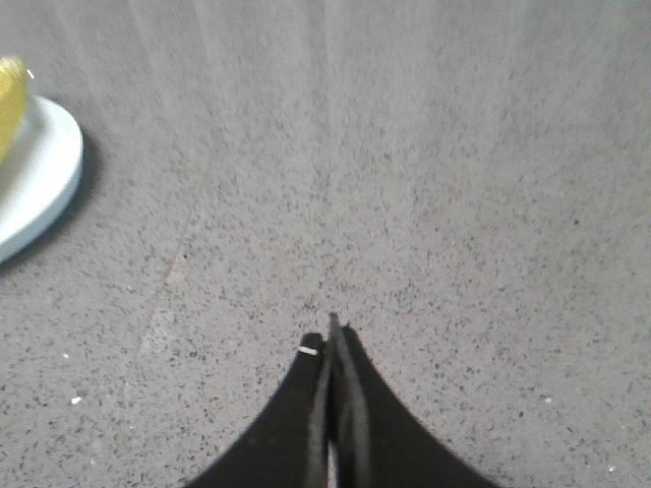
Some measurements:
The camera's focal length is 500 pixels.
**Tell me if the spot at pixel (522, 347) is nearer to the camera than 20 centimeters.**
No.

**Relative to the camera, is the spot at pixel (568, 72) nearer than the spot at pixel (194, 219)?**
No.

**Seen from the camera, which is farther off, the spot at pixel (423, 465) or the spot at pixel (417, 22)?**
The spot at pixel (417, 22).

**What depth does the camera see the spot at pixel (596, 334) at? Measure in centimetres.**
About 25.0 centimeters.

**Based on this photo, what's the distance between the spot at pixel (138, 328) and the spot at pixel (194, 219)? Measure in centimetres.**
About 8.1 centimeters.

